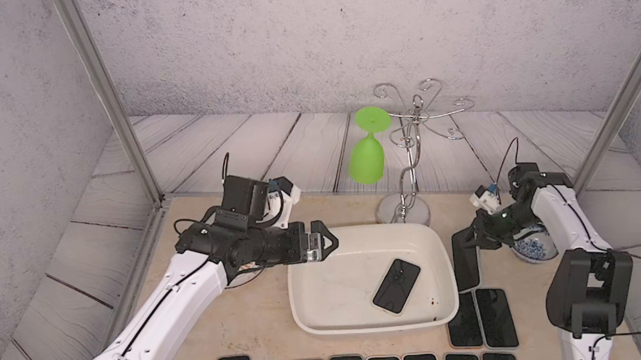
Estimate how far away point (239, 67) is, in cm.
99.1
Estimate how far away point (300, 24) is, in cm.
92.3
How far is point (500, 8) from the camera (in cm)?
89.6
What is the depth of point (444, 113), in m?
0.942
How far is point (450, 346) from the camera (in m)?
0.941
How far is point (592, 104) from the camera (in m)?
1.061
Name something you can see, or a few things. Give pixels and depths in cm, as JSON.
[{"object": "pink case phone under stack", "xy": [402, 273], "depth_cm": 105.7}, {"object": "silver wire glass rack", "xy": [422, 109], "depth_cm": 94.1}]
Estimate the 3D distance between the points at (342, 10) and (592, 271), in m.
0.677
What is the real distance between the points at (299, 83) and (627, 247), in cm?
87.2
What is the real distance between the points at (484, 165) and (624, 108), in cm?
33.9
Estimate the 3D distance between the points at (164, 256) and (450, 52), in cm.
83.9
